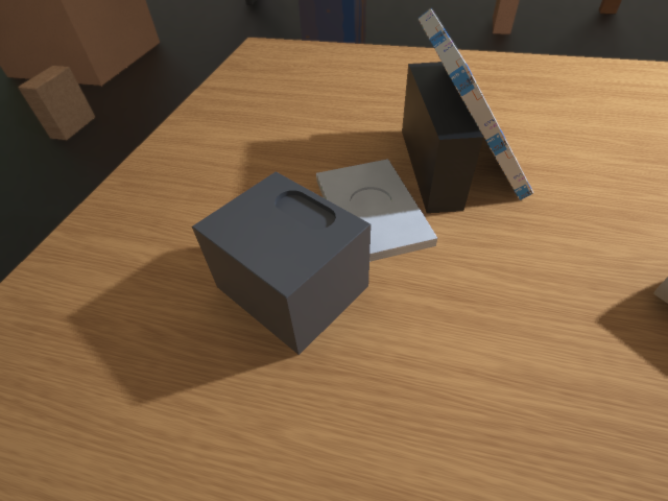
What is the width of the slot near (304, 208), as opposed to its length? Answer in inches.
about 0.9 inches
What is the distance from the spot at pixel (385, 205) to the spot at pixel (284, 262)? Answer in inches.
about 5.7 inches
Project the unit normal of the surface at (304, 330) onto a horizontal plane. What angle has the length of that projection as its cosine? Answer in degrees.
about 0°
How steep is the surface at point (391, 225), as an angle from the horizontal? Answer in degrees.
about 0°
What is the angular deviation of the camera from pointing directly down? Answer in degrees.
about 42°
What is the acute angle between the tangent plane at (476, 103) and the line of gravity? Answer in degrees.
about 0°
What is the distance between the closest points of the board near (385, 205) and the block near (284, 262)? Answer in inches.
about 0.2 inches
